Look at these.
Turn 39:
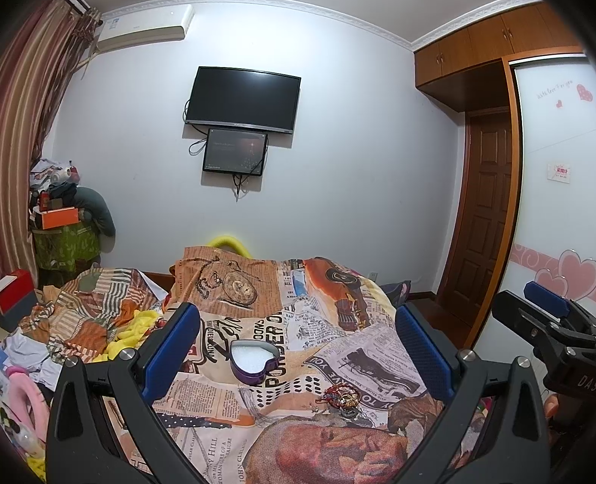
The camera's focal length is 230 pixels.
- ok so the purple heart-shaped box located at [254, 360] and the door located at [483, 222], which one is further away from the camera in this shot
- The door
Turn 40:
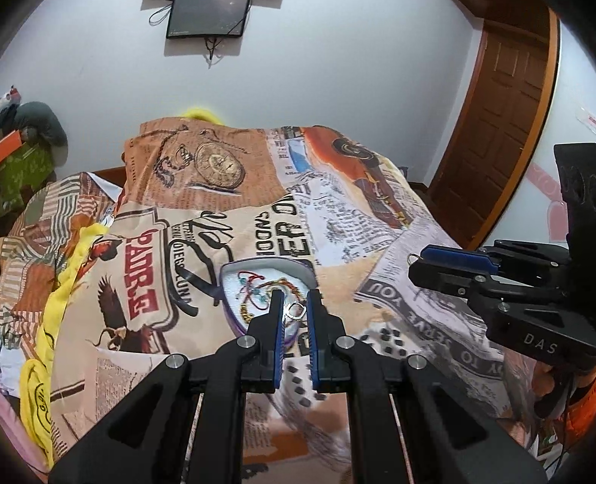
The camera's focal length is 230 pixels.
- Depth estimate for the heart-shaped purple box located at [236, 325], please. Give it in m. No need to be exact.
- 0.2 m
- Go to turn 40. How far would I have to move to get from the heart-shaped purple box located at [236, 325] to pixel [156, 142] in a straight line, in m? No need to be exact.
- 0.4 m
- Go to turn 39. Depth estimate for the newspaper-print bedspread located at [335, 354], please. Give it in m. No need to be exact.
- 0.4 m
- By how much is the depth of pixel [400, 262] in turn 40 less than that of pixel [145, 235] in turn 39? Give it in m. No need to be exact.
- 1.1 m
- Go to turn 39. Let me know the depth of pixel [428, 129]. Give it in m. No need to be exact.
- 1.7 m
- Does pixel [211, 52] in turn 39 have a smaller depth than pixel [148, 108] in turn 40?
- No
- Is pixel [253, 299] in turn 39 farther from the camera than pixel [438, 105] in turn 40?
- No
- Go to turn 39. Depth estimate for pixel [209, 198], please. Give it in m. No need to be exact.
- 1.5 m
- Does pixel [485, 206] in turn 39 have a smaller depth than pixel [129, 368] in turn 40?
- No
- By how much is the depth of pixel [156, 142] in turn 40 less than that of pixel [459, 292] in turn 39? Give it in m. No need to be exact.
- 1.4 m
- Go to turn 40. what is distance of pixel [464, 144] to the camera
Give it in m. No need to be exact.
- 1.5 m
